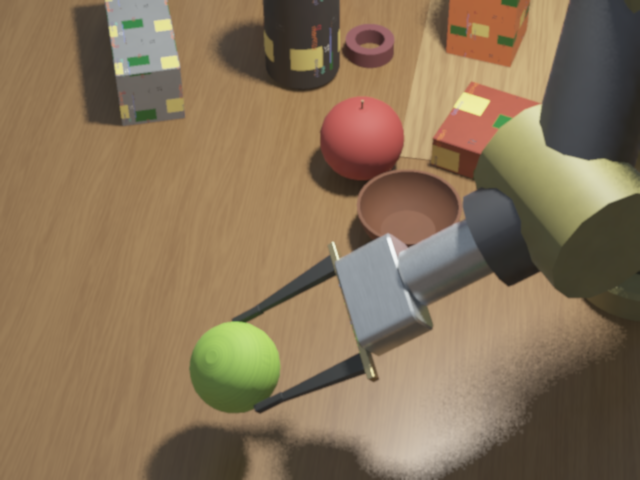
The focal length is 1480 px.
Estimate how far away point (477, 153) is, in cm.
144.0
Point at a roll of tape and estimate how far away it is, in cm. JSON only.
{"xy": [369, 54], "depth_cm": 157.4}
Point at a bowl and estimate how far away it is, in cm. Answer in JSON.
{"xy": [408, 205], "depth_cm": 143.4}
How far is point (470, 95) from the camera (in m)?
1.497
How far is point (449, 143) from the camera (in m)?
1.449
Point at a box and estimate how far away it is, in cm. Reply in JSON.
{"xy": [145, 61], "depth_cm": 149.2}
